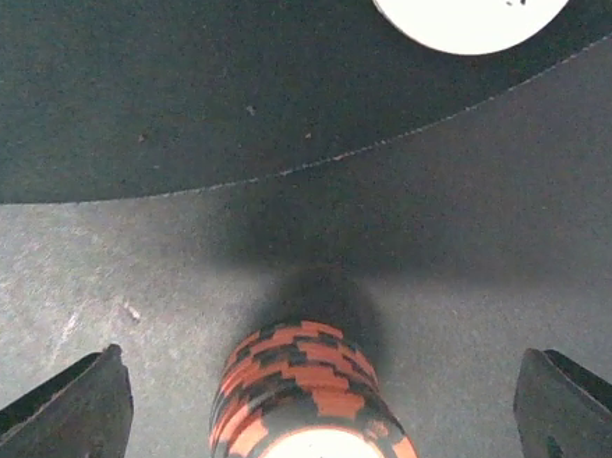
The actual distance between the spot at pixel (x=152, y=357) and the spot at pixel (x=306, y=287) is close to 4 cm.
The direct distance between the spot at pixel (x=299, y=195) and the spot at pixel (x=253, y=333) works out to 4 cm.
The camera's distance to the spot at pixel (x=299, y=195) comes out to 12 cm.
The spot at pixel (x=349, y=235) appears at a camera distance of 13 cm.
In this image, the depth of the spot at pixel (x=306, y=287) is roughly 13 cm.
